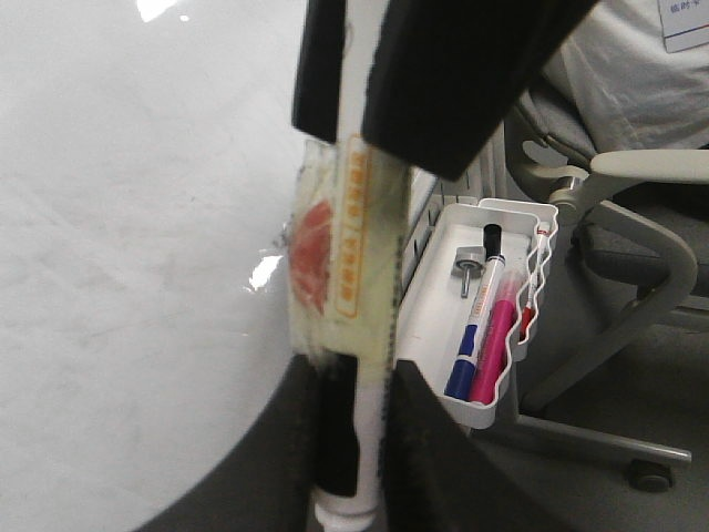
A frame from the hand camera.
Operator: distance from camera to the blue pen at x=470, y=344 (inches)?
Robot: 16 in
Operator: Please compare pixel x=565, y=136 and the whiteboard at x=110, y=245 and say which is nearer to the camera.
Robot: The whiteboard at x=110, y=245
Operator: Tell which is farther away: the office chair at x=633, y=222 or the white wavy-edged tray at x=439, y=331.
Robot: The office chair
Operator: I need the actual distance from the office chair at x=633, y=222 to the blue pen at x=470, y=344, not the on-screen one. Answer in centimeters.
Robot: 40 cm
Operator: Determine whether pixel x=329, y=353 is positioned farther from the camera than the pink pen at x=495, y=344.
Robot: No
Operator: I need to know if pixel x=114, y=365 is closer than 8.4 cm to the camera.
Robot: No
